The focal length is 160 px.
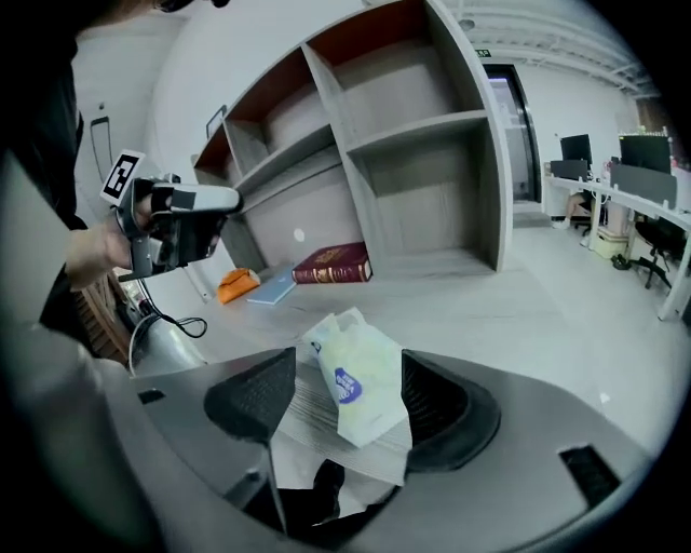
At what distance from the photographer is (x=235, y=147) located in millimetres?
344

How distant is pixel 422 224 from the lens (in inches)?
15.08

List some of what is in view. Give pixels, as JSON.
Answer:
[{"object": "pack", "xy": [362, 378]}]

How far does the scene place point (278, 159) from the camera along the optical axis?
331 millimetres

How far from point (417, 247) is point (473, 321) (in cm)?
27.2

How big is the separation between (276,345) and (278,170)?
0.462 metres

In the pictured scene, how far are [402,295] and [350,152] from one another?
28.2cm

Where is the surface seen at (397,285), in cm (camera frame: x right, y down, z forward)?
(10.3, 2.3, 31.4)

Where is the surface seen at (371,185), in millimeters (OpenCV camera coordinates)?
(64, -220, 371)

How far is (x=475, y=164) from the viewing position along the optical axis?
0.850ft

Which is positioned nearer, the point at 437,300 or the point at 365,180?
the point at 437,300

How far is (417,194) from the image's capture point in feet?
1.160

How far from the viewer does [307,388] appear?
17.7 cm

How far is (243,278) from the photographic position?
53.9 cm

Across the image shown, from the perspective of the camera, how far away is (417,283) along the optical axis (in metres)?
0.299

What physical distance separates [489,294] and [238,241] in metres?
0.858

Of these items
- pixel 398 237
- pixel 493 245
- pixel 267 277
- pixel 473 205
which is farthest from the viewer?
pixel 267 277

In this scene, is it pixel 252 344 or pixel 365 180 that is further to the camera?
pixel 365 180
